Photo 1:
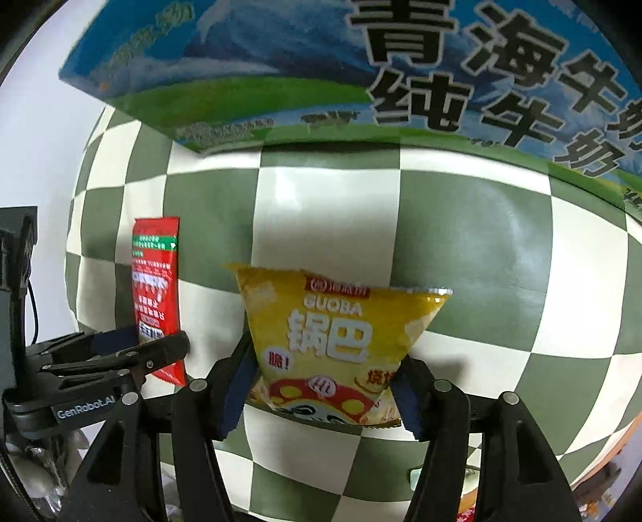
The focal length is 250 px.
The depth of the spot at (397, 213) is 100 millimeters.
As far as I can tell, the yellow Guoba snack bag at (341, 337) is 87 millimeters from the camera.
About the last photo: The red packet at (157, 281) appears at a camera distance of 138 millimeters.
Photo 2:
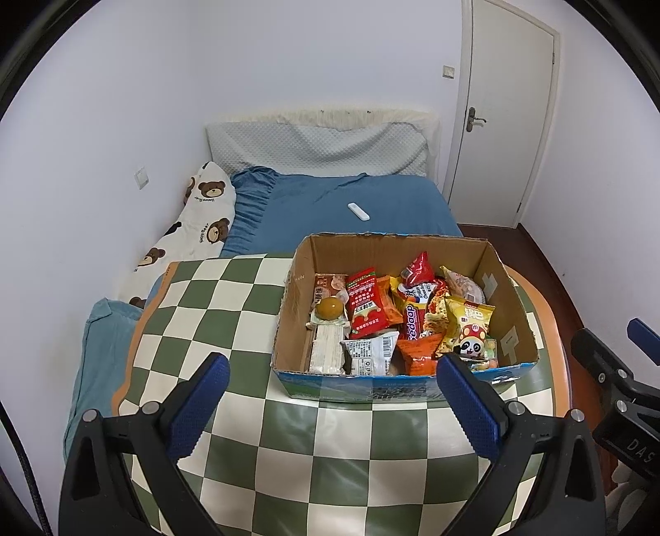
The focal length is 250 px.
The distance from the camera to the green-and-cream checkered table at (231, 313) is 437 millimeters.
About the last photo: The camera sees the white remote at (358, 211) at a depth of 1283 millimeters.
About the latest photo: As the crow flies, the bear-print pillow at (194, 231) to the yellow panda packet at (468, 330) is 1217 millimeters.
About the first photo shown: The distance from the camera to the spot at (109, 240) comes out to 149 millimeters.
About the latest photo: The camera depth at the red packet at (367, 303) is 404 millimeters.
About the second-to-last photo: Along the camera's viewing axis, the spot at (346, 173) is 104 millimeters out.
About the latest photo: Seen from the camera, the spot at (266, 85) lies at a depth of 1204 millimeters.
